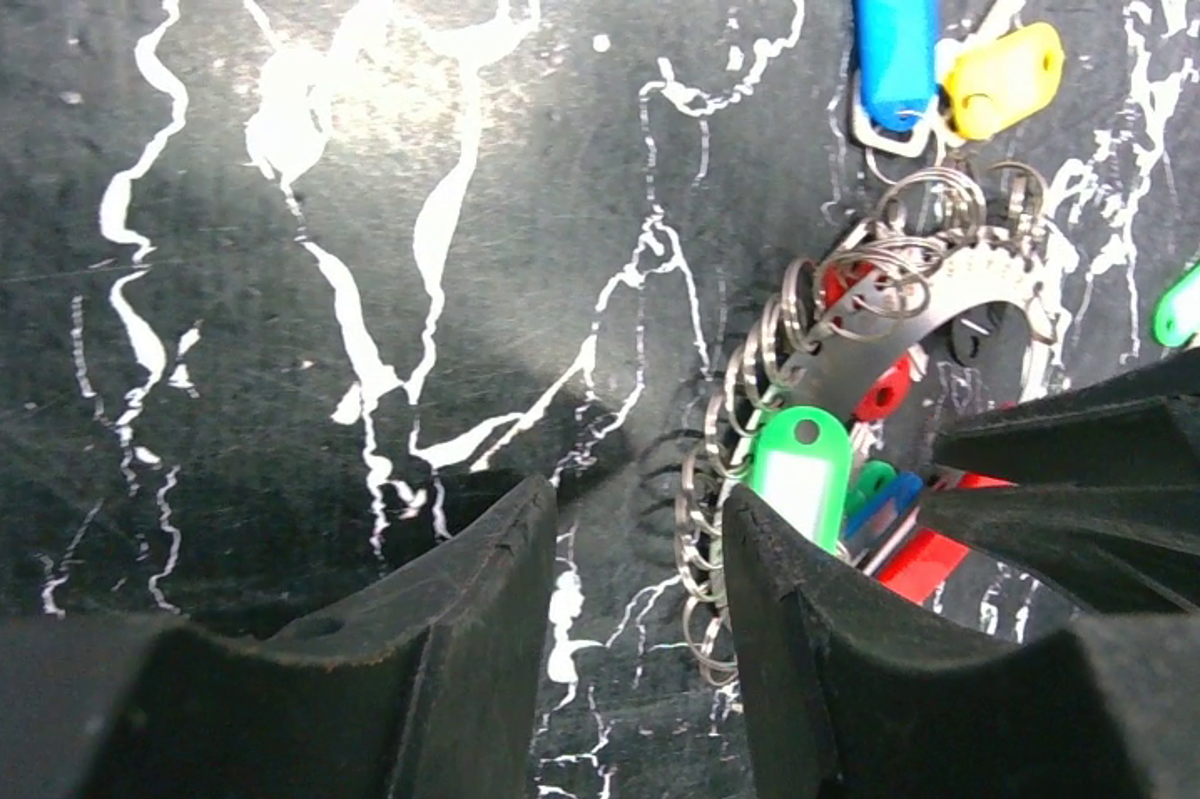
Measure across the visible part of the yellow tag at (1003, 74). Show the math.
Physical size ≈ 2.1 cm
Endpoints: (991, 44), (1022, 118)
Apparent size = √((1022 − 991)² + (118 − 44)²) = 80 px
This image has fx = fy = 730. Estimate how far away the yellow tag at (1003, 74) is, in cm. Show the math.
Depth = focal length × physical size / apparent size = 730 × 2.1 / 80 = 19.2 cm
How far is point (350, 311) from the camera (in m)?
0.127
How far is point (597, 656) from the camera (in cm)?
17.4
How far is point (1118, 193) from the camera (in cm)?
23.6
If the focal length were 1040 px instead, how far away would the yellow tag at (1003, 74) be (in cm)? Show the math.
Depth = focal length × physical size / apparent size = 1040 × 2.1 / 80 = 27.3 cm
